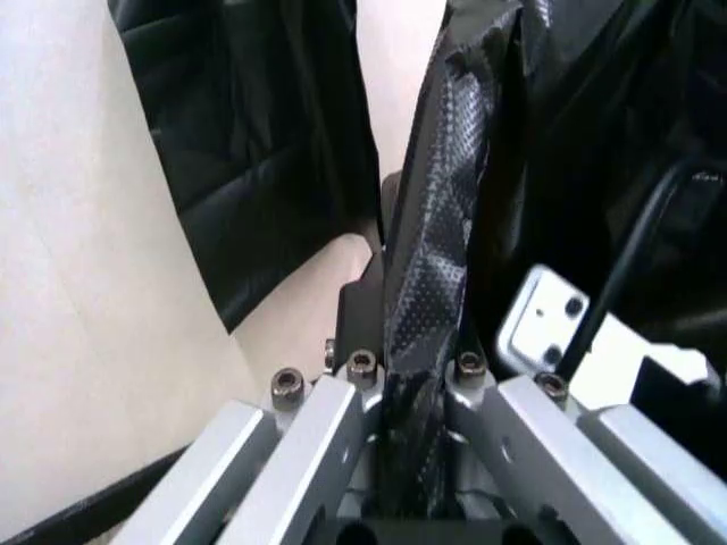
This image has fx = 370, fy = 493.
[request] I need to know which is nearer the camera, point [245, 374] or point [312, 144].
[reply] point [312, 144]
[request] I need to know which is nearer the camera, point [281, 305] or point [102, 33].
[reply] point [102, 33]
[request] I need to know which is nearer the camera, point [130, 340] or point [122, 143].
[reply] point [122, 143]
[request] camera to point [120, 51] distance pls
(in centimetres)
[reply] 34.4 cm
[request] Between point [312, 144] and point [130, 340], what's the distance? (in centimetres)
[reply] 28.7 cm
